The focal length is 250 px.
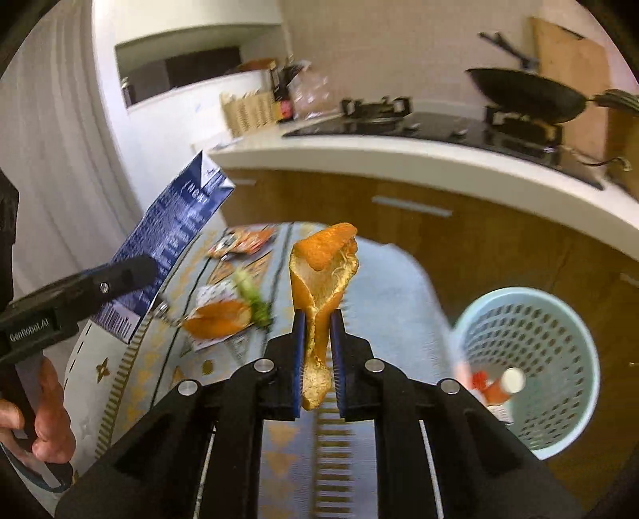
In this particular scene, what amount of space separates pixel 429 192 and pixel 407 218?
7.2 cm

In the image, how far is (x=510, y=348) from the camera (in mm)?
345

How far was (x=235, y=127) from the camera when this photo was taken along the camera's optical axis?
0.740 meters

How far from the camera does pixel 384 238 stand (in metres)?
0.482

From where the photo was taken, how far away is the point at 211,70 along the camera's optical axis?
0.870 meters

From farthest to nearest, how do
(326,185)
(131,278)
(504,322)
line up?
(326,185), (504,322), (131,278)

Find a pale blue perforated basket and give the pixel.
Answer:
(551, 315)

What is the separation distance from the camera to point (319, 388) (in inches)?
4.35

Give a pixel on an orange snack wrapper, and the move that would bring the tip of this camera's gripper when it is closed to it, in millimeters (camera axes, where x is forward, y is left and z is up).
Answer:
[244,242], offset (262, 124, 66)

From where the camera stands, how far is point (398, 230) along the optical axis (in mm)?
447

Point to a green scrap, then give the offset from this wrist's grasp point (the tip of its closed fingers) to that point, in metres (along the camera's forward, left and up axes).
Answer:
[256, 300], offset (0.142, 0.072, -0.009)

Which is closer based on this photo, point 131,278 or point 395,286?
point 131,278

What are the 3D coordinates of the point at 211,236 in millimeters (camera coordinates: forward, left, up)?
(439, 206, 45)

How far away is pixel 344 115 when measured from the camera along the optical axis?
666mm

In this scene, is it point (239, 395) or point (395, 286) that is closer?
point (239, 395)

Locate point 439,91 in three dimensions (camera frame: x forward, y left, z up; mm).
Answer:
(639, -425, 592)

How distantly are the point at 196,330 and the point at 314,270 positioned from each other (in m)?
0.205

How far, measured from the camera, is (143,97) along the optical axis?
3.115 ft

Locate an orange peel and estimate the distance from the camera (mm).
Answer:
(324, 276), 121 mm

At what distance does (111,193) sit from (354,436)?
3.705ft

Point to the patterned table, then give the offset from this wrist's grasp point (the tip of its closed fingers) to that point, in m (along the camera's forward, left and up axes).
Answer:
(383, 288), offset (0.153, -0.076, 0.003)

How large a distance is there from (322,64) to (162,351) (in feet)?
3.685
